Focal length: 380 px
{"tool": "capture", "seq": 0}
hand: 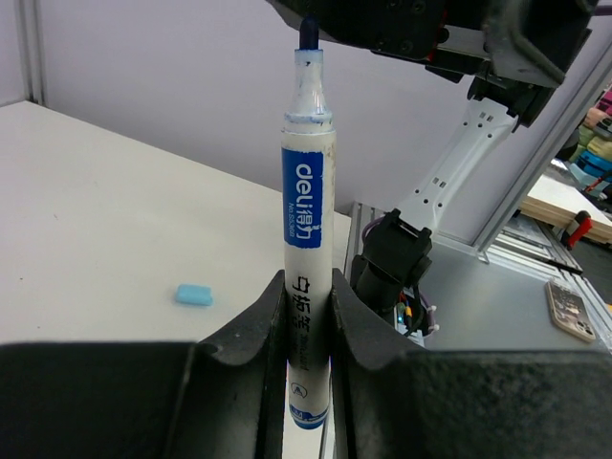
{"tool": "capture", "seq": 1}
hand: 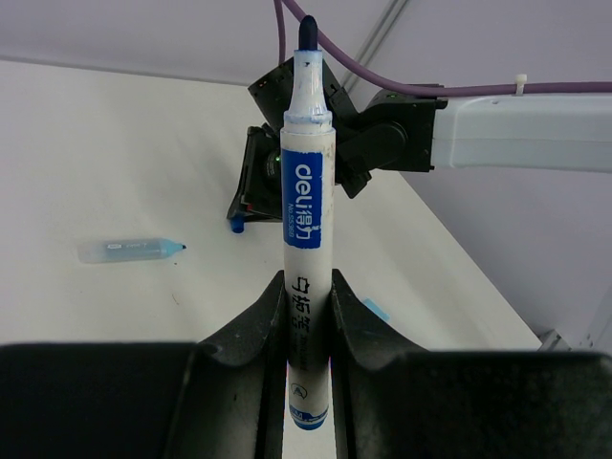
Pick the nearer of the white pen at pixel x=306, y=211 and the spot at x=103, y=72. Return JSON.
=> {"result": "white pen at pixel x=306, y=211"}
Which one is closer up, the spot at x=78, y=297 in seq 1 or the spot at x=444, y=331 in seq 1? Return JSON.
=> {"result": "spot at x=78, y=297 in seq 1"}
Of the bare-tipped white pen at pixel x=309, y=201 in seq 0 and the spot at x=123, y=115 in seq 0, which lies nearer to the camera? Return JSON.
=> {"result": "bare-tipped white pen at pixel x=309, y=201 in seq 0"}
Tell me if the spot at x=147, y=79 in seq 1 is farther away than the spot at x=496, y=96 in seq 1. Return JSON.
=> {"result": true}
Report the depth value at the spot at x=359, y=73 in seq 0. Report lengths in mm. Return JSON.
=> {"result_mm": 697}
